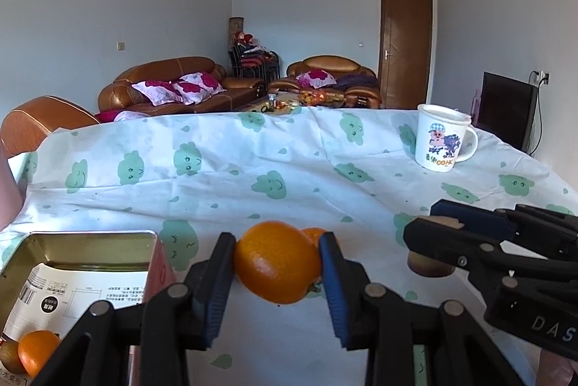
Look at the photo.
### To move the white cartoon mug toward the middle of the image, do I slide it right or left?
left

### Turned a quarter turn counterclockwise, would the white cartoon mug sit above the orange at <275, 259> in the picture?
yes

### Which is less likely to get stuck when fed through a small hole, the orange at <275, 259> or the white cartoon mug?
the orange

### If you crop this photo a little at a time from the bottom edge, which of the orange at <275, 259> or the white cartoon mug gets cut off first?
the orange

